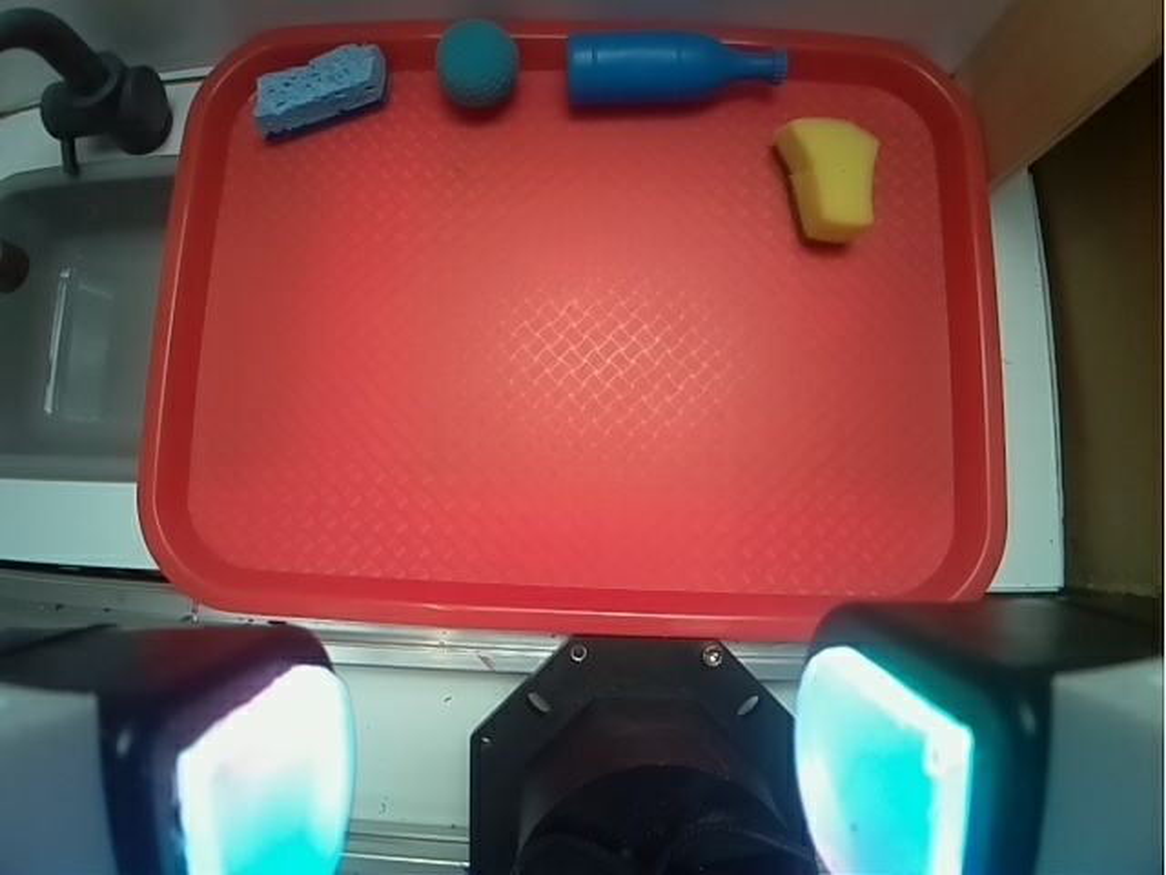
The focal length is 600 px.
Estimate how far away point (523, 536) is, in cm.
28.7
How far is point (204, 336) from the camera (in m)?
0.302
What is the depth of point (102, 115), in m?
0.291
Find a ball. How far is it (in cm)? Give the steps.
Location: (476, 50)
Endpoints: (438, 63), (516, 63)
Size in the image = 516 − 438 = 78 px
True size ≈ 3.9 cm
Distance = focal length × true size / size in the image = 600 × 3.9 / 78 = 30.0 cm
